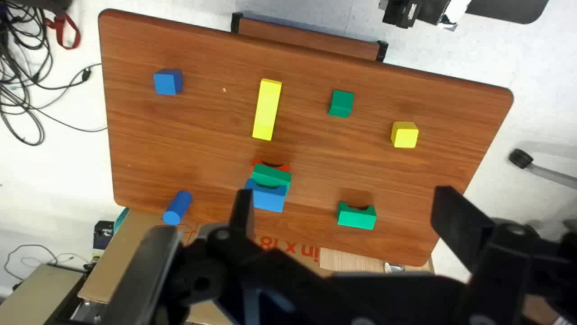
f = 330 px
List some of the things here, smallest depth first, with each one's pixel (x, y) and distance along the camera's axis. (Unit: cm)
1. blue cube: [167, 81], 45.5 cm
2. yellow rectangular block: [269, 90], 46.6 cm
3. green cube: [342, 101], 46.7 cm
4. yellow cube: [404, 134], 46.9 cm
5. blue arch block: [272, 199], 46.9 cm
6. green cube: [263, 175], 48.4 cm
7. cardboard box: [100, 286], 52.3 cm
8. green cube: [347, 215], 54.2 cm
9. blue cylinder: [182, 200], 56.2 cm
10. red strap: [58, 25], 118.3 cm

